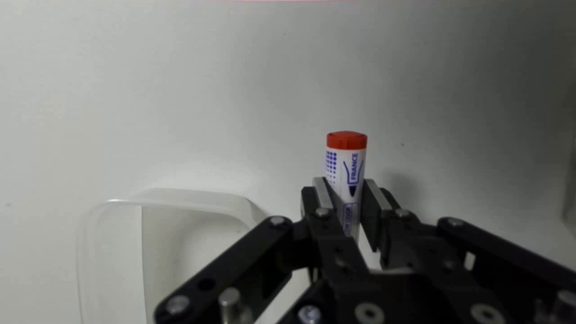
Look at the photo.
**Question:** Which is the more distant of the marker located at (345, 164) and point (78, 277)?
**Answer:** point (78, 277)

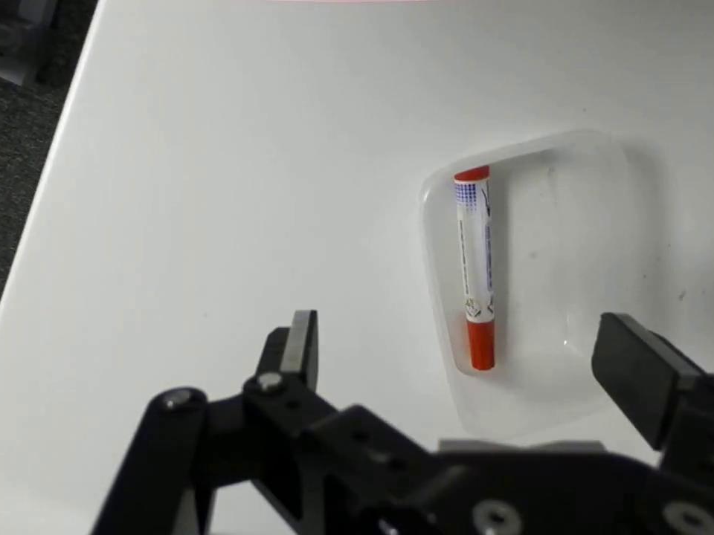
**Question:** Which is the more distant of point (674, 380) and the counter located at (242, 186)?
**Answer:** the counter located at (242, 186)

